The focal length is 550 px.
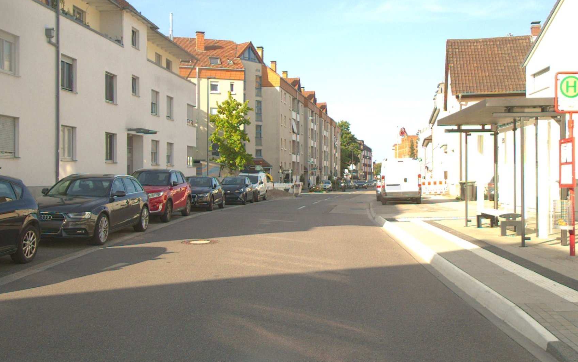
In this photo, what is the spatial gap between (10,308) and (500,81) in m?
32.4

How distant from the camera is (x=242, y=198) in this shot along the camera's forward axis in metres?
28.9

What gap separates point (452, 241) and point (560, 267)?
10.3ft

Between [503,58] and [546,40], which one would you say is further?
[503,58]

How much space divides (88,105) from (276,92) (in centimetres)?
4305

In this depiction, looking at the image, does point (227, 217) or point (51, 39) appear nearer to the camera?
point (227, 217)

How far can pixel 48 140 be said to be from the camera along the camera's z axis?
2122cm

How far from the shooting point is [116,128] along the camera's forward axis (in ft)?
88.6

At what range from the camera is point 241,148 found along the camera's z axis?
2206 inches

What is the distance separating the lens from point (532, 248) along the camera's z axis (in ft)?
32.4

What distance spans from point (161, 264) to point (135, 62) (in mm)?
21875

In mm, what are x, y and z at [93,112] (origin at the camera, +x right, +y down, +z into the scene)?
(-8789, -2944, 24621)

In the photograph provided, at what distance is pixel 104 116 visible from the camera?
25755 millimetres

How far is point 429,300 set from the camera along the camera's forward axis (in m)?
6.71

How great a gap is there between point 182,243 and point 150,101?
20456mm

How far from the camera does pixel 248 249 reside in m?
10.9

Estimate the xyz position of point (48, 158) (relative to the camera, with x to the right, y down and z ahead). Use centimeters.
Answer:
(-928, -83, 2123)

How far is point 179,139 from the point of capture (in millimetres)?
35919

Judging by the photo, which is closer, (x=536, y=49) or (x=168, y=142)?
(x=536, y=49)

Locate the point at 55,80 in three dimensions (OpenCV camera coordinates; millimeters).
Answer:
(-9241, -3765, 21708)

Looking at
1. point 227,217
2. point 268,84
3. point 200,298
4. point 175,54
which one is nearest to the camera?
point 200,298

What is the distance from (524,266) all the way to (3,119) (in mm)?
17371

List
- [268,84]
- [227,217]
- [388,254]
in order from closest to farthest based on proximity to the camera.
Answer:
1. [388,254]
2. [227,217]
3. [268,84]
